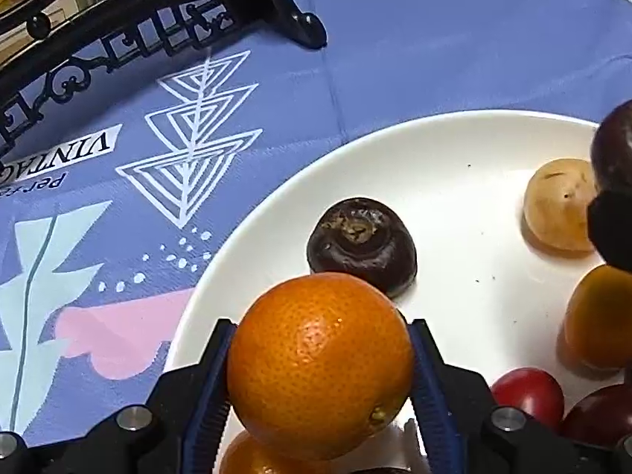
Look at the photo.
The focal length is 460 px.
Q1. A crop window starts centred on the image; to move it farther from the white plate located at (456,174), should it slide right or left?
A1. left

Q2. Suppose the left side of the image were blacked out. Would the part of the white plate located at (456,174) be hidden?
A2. no

